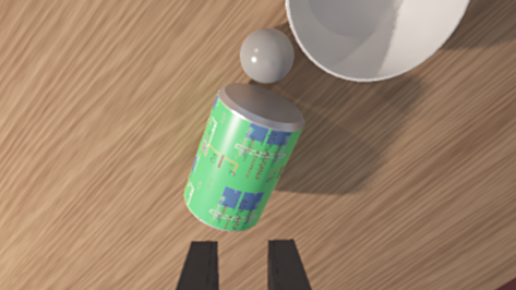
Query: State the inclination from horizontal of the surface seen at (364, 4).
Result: 0 deg.
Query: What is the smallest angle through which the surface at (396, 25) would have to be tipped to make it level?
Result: 50 deg.
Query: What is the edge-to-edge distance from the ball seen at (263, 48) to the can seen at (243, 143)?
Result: 1 cm.
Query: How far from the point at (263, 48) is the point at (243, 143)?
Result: 7 cm.
